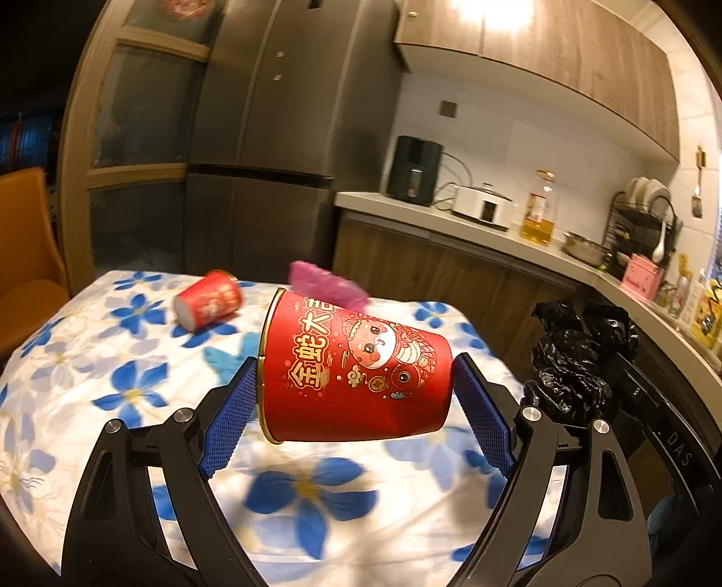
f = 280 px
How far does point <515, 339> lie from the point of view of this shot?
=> About 88.5 centimeters.
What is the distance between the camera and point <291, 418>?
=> About 10.2 centimeters.
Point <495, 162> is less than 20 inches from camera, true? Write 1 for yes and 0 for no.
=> 0
